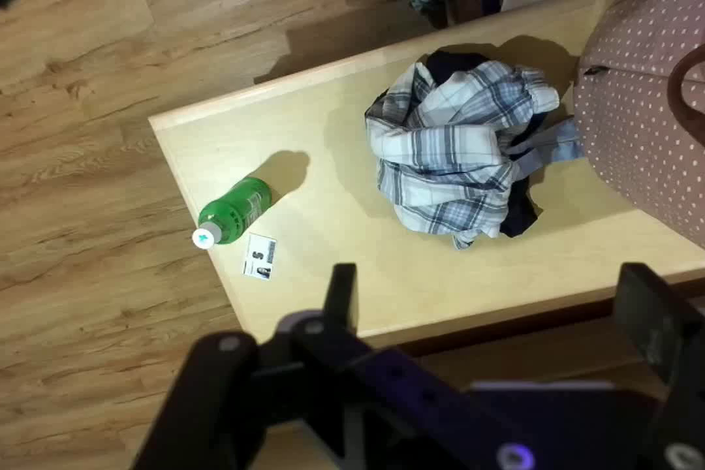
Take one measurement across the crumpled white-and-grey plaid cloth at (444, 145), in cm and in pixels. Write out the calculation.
Real size ≈ 25.6 cm
Endpoints: (408, 228), (481, 64)
Size in pixels = √((481 − 408)² + (228 − 64)²) = 180 px
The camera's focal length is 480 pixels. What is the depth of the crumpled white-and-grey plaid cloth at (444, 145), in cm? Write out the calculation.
Depth = focal length × real size ÷ size in pixels = 480 × 25.6 ÷ 180 = 68.3 cm
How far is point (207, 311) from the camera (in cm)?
148.9
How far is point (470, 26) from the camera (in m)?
0.723
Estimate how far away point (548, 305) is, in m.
0.882
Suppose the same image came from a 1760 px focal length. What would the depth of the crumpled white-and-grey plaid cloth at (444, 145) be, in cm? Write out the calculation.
Depth = focal length × real size ÷ size in pixels = 1760 × 25.6 ÷ 180 = 250.3 cm
